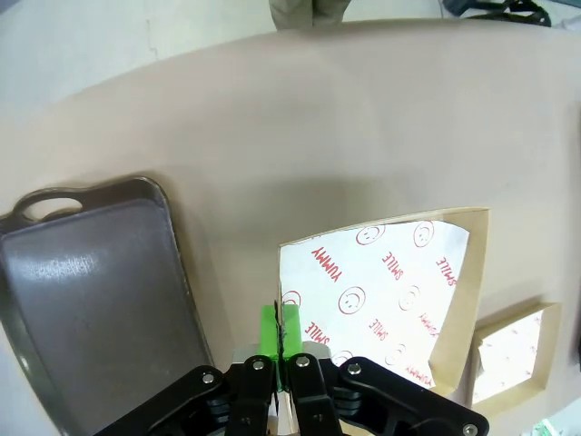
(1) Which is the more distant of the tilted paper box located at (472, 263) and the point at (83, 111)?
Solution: the point at (83, 111)
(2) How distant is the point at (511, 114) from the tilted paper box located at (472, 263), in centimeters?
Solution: ~21.3 centimeters
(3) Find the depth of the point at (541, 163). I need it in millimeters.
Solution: ~285 millimeters
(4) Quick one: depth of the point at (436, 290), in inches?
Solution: ~6.9 inches
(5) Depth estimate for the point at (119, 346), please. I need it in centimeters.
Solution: ~31.0 centimeters
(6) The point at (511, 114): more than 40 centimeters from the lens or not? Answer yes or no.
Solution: no
